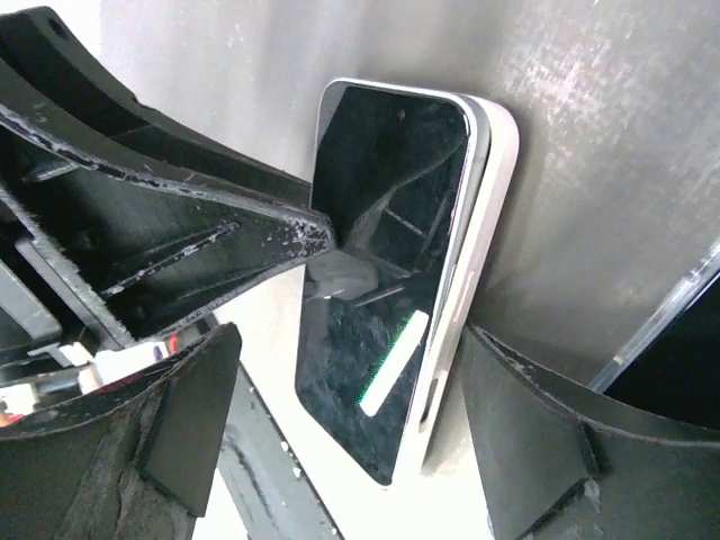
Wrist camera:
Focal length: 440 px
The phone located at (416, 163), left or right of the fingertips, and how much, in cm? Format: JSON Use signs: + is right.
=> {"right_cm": 2}
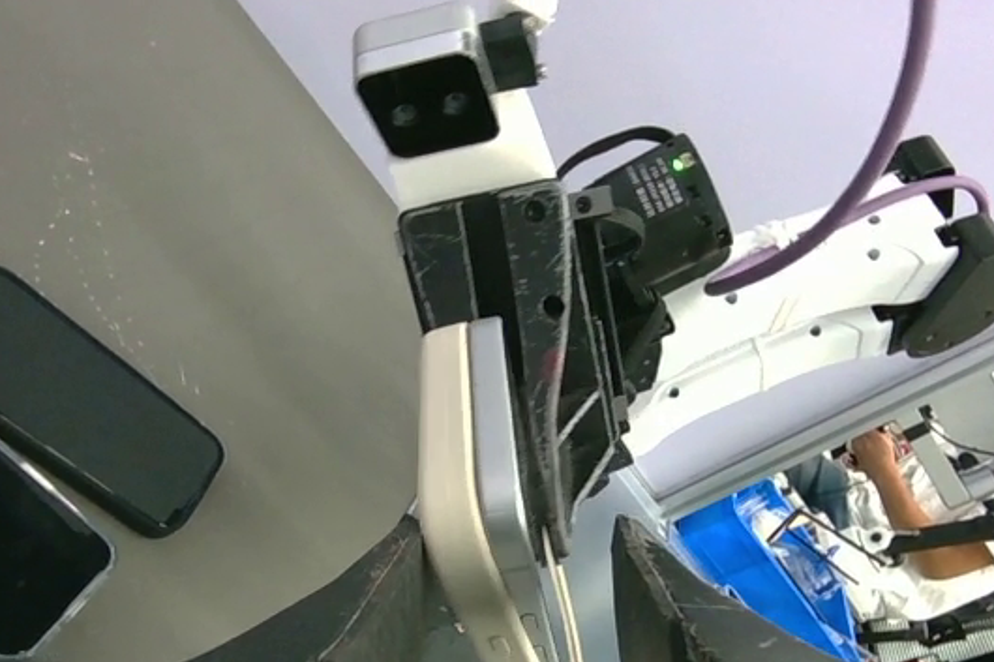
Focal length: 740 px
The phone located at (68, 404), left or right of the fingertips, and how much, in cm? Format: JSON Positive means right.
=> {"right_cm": -22}
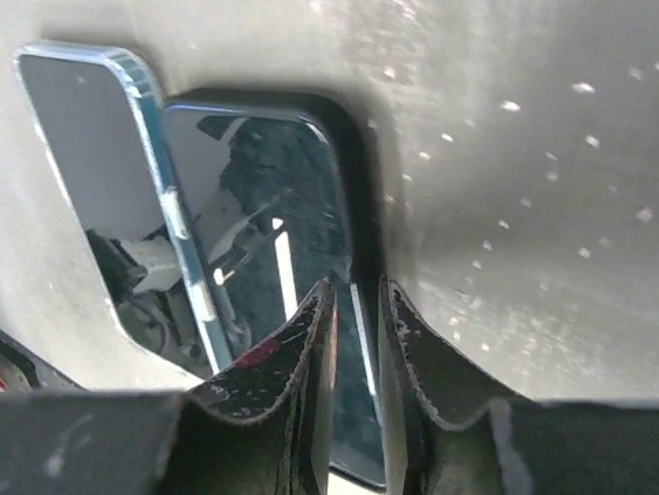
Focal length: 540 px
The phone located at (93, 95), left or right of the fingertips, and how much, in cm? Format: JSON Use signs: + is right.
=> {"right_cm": -9}
